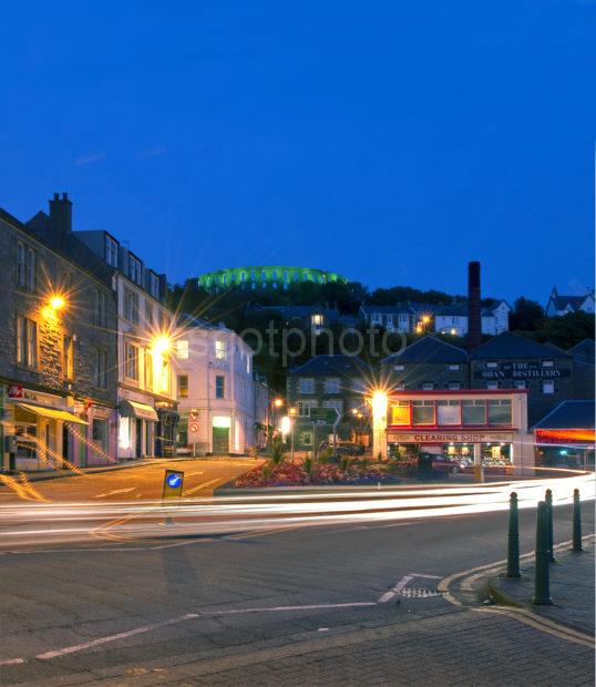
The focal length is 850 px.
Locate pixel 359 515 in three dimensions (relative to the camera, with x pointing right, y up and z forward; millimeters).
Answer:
(1481, -4150, 20391)

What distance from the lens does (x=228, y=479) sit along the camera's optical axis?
33188 millimetres

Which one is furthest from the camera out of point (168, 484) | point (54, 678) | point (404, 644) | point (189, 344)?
point (189, 344)

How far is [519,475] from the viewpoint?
4697 centimetres

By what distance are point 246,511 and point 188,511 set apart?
4.77 feet

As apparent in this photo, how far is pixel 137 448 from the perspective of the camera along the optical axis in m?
52.9

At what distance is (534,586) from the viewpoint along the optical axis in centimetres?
972

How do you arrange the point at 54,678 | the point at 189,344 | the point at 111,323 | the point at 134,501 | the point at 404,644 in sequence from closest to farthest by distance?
the point at 54,678 → the point at 404,644 → the point at 134,501 → the point at 111,323 → the point at 189,344

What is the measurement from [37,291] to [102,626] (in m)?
31.6

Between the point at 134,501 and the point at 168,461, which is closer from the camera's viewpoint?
the point at 134,501

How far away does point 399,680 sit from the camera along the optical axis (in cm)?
610

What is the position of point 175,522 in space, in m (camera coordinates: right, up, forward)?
(-2.58, -3.77, 17.83)

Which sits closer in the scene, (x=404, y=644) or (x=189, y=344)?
(x=404, y=644)

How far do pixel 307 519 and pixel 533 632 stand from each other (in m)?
11.6

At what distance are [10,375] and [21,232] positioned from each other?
6195 millimetres

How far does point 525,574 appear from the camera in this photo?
428 inches

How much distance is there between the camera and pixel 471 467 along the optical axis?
4753 centimetres

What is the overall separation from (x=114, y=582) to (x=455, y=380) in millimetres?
63888

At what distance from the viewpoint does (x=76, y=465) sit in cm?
4078

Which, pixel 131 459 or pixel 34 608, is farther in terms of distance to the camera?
pixel 131 459

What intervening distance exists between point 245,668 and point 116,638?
4.80 ft

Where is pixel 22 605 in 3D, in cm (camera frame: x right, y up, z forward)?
(-278, -264, 854)

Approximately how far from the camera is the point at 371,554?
13477 mm
